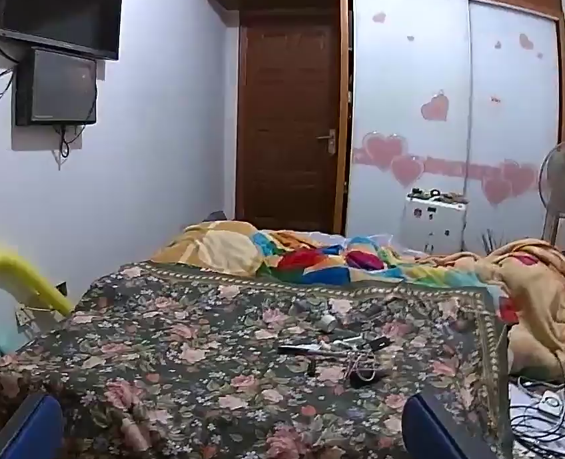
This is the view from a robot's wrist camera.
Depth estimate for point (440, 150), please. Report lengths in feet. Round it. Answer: Close to 8 feet.
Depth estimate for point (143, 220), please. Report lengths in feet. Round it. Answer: Close to 7 feet.
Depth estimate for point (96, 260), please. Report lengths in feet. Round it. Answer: Close to 6 feet.
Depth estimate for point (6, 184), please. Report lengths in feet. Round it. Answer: Close to 4 feet.
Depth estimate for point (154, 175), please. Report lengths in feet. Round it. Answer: Close to 8 feet.
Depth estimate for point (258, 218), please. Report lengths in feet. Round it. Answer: Close to 11 feet.
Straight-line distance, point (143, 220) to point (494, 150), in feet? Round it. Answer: Somewhere around 7 feet.
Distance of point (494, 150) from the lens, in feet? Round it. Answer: Somewhere near 8 feet.
